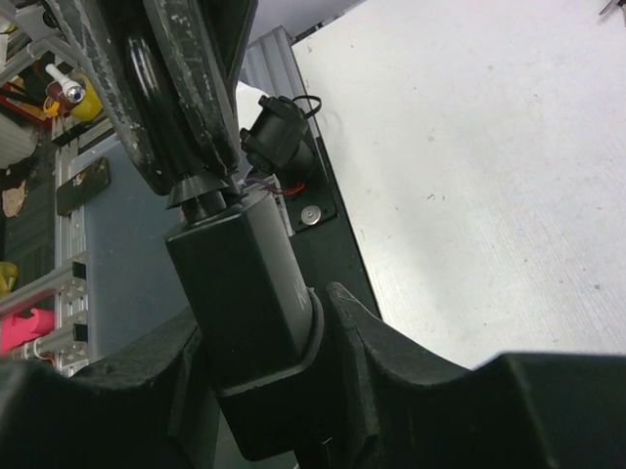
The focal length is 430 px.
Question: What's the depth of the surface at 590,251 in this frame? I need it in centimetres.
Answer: 46.7 cm

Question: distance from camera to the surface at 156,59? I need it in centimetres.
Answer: 8.1 cm

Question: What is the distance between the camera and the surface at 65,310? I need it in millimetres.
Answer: 770 mm

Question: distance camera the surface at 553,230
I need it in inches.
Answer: 19.2 in

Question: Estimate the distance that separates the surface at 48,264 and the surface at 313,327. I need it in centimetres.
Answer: 235.1 cm

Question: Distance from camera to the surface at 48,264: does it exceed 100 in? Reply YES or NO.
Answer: NO

